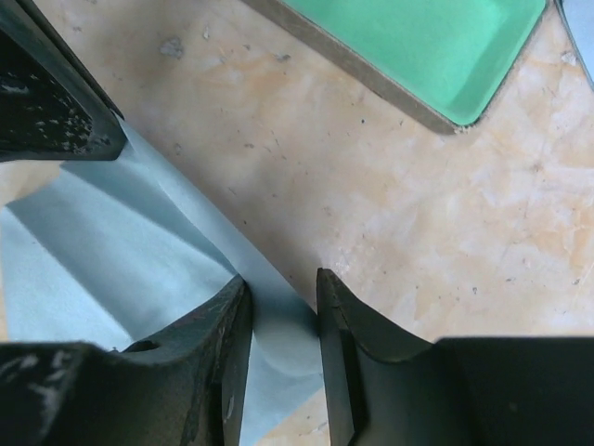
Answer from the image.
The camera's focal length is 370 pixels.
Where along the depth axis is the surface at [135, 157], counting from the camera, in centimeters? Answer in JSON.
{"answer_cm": 12.7}
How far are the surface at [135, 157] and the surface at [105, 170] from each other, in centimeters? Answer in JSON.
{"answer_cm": 2.2}
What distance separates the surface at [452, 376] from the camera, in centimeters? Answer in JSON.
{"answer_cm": 3.6}
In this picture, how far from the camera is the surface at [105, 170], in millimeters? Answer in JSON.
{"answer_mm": 140}
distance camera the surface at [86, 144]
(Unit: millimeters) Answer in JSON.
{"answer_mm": 109}
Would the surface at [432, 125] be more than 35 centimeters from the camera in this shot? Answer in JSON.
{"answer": false}
